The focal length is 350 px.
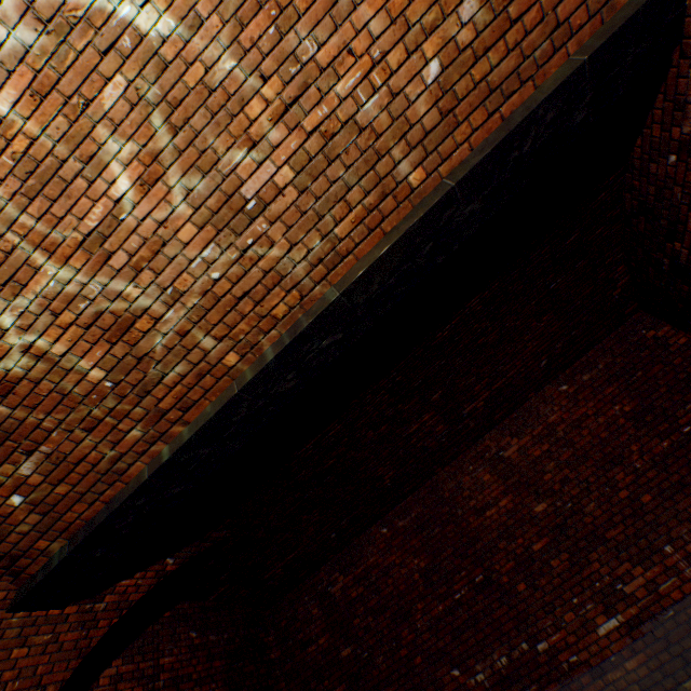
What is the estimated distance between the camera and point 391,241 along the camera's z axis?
2836 mm

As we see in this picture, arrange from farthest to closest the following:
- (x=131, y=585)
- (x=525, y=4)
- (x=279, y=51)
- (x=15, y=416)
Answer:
(x=131, y=585)
(x=15, y=416)
(x=525, y=4)
(x=279, y=51)

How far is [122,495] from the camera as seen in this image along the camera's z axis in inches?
133

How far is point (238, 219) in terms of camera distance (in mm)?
2553

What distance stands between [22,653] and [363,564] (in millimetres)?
4890

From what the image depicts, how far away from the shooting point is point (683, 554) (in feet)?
14.6

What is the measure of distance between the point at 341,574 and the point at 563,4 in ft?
27.3

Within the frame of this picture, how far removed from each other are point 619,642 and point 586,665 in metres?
0.51

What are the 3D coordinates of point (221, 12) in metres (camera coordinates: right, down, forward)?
(-0.70, -1.89, 1.96)

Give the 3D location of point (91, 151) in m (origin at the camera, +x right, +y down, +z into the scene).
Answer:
(-1.54, -1.17, 2.09)

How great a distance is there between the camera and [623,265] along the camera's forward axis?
533 centimetres

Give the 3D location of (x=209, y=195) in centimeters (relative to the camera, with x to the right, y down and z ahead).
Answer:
(-95, -105, 242)

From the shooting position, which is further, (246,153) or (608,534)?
(608,534)

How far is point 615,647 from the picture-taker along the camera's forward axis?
4.41 meters

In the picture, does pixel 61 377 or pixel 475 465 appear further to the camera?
pixel 475 465

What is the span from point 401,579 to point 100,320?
6.28 m

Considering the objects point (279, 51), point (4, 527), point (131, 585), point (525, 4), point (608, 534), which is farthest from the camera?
point (608, 534)

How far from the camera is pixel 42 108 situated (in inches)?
75.3

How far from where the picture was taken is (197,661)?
5652mm

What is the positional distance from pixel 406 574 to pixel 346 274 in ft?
18.9

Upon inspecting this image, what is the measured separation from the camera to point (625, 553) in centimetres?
473

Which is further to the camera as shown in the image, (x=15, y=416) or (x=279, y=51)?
(x=15, y=416)

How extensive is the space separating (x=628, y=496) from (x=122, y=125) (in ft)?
23.2
